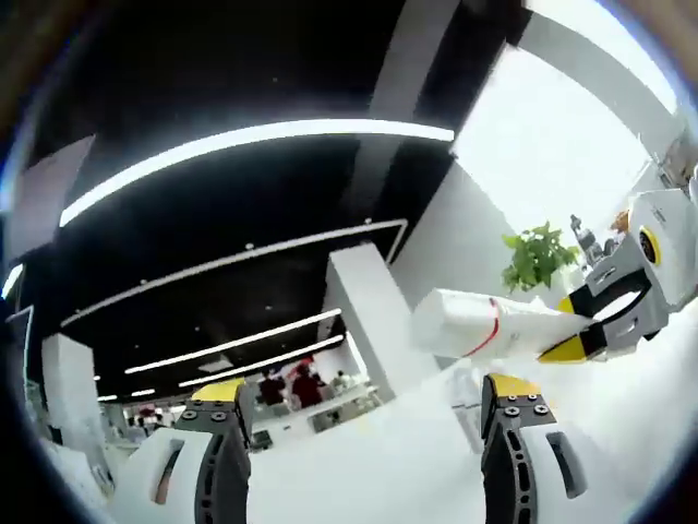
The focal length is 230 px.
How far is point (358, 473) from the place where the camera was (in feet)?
0.992

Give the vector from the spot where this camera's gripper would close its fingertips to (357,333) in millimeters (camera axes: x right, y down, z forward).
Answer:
(-37, 728, 2919)

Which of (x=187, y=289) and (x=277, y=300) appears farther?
(x=277, y=300)

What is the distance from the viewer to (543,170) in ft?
4.832

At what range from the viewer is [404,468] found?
0.262 metres

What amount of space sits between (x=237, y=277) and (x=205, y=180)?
1.473 m

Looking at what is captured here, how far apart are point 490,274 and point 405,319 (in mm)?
1218

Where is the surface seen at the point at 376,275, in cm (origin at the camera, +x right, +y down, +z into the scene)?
(22.7, 0.6, 317.0)

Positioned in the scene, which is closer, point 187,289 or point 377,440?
point 377,440

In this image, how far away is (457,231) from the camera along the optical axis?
2.753 metres

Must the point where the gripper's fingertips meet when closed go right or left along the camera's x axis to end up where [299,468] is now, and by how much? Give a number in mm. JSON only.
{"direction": "left", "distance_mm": 146}

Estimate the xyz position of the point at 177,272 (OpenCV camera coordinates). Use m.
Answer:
(-2.245, -0.036, 2.197)

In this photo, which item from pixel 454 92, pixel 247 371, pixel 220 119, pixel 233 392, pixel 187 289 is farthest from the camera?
pixel 247 371

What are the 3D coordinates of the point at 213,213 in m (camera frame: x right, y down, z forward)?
(-1.534, -0.645, 2.009)

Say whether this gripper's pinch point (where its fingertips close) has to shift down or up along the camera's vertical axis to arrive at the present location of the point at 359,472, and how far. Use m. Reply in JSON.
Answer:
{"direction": "down", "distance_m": 0.305}

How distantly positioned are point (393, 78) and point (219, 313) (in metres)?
3.924

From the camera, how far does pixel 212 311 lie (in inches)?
122.26

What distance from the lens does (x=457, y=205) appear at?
8.630 feet

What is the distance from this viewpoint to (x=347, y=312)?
3199 mm

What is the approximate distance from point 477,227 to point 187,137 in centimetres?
312.0

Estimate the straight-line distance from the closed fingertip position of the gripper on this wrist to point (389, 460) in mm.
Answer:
348

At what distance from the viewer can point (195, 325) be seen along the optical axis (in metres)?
3.148

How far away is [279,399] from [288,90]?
4473 mm

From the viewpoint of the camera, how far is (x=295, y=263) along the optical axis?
3.137 metres

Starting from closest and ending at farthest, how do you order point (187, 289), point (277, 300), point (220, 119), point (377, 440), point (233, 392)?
point (233, 392) → point (377, 440) → point (220, 119) → point (187, 289) → point (277, 300)

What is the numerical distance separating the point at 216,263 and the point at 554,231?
119.88 inches

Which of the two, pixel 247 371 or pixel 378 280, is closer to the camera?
pixel 378 280
